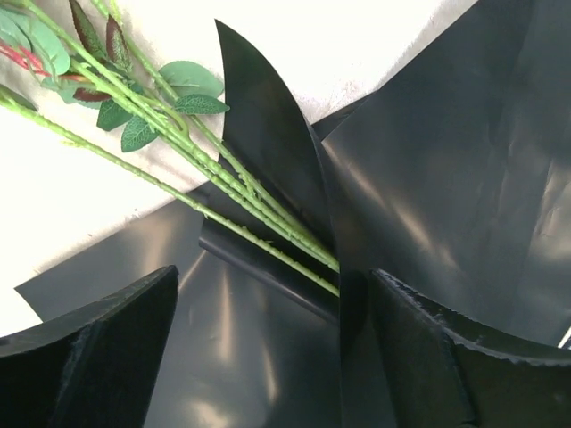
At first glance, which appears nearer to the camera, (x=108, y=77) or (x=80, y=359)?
(x=80, y=359)

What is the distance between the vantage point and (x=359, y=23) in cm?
20.6

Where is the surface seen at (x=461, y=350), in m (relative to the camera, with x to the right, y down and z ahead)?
(0.035, 0.027, 0.071)

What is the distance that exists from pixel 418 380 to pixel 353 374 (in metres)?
0.050

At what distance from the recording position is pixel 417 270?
23.4 cm

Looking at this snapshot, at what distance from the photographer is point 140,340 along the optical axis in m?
0.110

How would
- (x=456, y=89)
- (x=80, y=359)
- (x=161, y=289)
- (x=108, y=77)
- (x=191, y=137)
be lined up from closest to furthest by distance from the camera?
(x=80, y=359)
(x=161, y=289)
(x=108, y=77)
(x=456, y=89)
(x=191, y=137)

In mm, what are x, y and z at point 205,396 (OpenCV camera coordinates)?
(-73, 153, 294)

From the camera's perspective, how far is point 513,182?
0.226 m

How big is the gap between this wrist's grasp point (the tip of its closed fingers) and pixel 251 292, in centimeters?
12.1

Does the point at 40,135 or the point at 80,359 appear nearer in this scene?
the point at 80,359

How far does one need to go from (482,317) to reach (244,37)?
25.4 cm

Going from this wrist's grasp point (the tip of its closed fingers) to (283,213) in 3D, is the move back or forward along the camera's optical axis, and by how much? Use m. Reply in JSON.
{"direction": "forward", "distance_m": 0.086}

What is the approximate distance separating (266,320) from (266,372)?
4.9 cm

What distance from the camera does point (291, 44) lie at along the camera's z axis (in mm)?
212

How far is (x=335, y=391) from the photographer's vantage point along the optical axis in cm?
28.2

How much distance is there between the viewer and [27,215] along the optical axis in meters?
0.259

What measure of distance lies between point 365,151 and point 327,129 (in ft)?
0.090

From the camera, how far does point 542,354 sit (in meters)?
0.061

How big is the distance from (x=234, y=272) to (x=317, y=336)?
0.082 m

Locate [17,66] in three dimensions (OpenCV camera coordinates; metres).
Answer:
(-0.182, -0.100, 0.228)

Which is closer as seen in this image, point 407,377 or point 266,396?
point 407,377

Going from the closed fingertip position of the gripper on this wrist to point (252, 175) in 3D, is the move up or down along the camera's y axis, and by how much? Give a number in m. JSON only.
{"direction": "up", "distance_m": 0.052}

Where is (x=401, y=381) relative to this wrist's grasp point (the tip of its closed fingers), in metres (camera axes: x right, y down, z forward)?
(0.042, 0.026, -0.041)

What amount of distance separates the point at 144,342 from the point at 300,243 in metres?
0.138

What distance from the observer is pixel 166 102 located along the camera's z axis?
8.80 inches

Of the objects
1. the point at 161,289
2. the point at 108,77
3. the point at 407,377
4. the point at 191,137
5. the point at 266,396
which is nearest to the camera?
the point at 407,377
